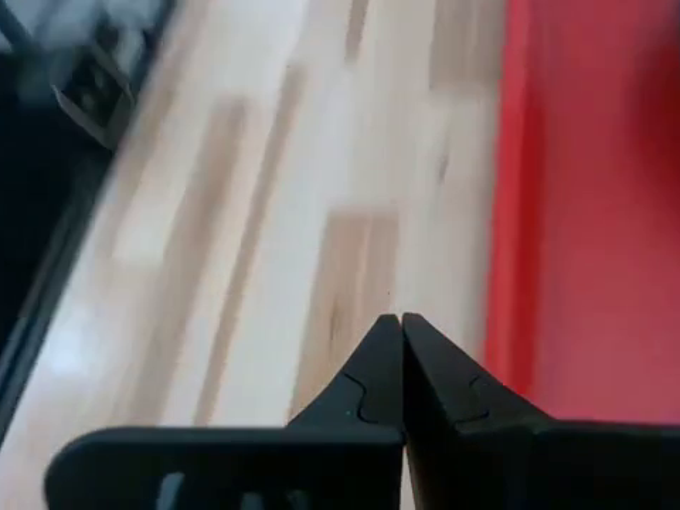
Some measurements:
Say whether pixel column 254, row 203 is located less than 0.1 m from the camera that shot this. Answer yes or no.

No.

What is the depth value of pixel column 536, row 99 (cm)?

23.4 cm.

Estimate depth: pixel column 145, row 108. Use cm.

29.3 cm.

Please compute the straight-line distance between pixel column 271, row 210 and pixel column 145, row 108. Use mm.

123 mm.

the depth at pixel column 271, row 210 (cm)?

24.0 cm.

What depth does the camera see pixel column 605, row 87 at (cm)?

22.9 cm.

